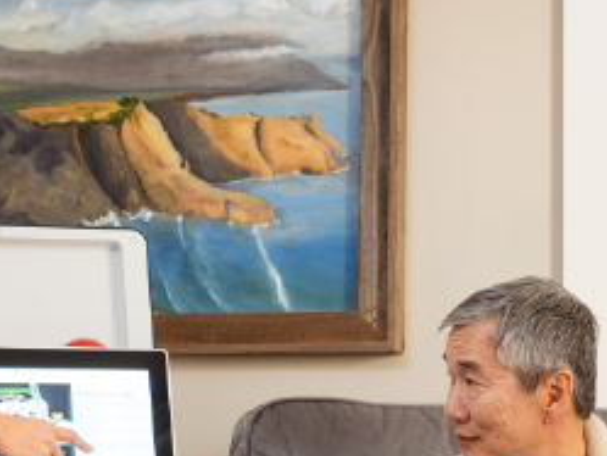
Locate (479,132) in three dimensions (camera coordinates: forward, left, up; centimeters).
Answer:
(320, -30, 16)

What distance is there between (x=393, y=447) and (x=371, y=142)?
2.65ft

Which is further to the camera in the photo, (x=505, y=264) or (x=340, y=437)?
(x=505, y=264)

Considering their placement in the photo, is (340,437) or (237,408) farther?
(237,408)

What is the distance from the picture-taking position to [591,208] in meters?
3.12

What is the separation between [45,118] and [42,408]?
985 mm

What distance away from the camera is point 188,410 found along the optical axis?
326 centimetres

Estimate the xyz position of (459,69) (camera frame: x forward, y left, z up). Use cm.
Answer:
(322, -27, 27)

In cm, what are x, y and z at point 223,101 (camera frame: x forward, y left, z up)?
(330, 14, 22)

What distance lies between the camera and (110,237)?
2.75 metres

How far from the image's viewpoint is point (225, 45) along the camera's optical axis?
10.8 ft

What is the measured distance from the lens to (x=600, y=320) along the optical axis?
3143 millimetres

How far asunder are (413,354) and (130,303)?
0.65 meters

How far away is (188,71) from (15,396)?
1002 millimetres

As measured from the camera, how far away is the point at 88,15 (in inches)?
132

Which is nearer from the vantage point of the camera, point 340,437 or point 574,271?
point 340,437

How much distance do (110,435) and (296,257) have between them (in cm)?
82

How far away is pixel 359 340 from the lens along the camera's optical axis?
319 centimetres

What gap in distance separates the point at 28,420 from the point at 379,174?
4.31 ft

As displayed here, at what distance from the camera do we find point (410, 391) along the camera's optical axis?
3201 mm

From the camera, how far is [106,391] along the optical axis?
98.4 inches
